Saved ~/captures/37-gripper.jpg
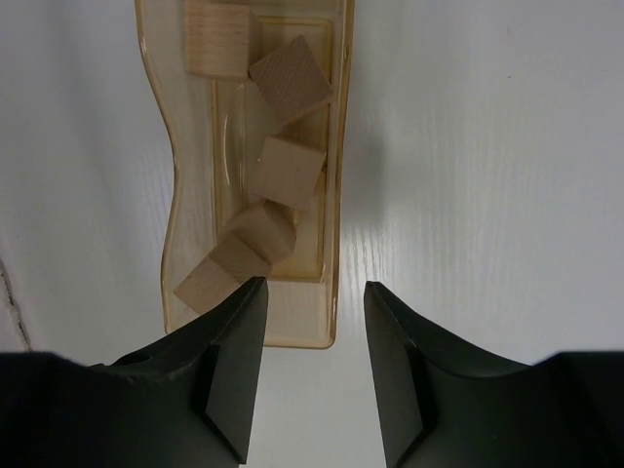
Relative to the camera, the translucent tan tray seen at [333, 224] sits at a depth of 22.5 centimetres.
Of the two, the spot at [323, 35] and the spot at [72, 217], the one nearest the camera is the spot at [323, 35].
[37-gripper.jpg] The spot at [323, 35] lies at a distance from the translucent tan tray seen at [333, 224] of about 10.0 centimetres.
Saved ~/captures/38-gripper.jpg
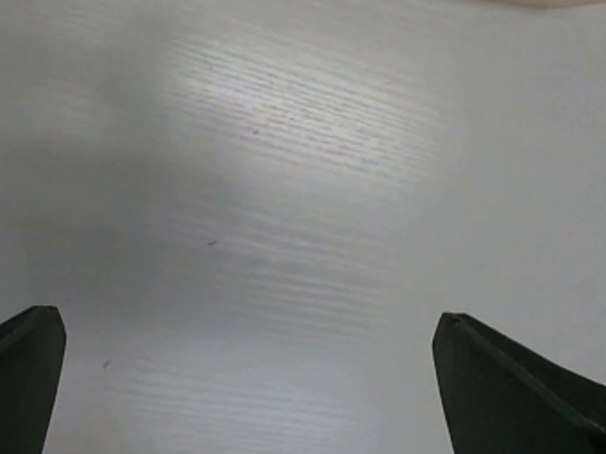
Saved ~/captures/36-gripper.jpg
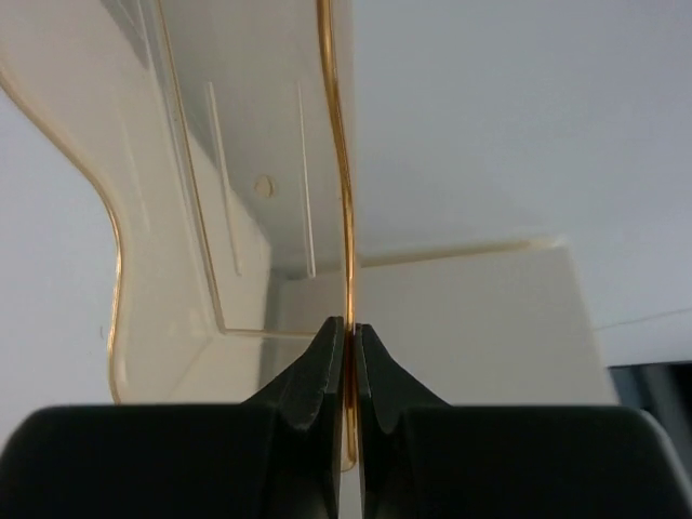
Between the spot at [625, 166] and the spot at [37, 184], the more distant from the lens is the spot at [625, 166].
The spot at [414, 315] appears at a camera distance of 83.7 centimetres.
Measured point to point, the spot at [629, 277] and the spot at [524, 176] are 44.5 centimetres apart.
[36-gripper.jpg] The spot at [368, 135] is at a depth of 60.7 centimetres.
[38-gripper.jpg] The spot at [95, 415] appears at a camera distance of 29.2 centimetres.
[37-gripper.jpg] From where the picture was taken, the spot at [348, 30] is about 19.4 centimetres away.
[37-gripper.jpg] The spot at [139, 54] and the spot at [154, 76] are 1.3 centimetres apart.
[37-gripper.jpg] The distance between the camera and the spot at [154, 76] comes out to 20.4 centimetres.
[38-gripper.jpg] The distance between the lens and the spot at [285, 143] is 28.6 centimetres.
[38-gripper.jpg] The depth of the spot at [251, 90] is 27.8 centimetres.
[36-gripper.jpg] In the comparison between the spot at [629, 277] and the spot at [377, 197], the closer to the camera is the spot at [377, 197].
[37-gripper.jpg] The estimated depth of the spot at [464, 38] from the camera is 19.3 centimetres.
